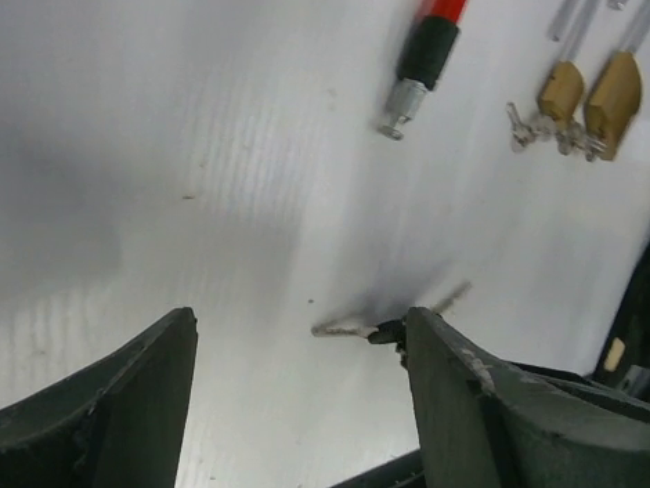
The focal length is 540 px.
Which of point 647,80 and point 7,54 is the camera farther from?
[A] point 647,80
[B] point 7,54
[A]
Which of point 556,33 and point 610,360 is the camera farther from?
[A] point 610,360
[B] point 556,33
[A]
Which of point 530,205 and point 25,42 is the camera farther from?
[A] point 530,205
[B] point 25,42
[A]
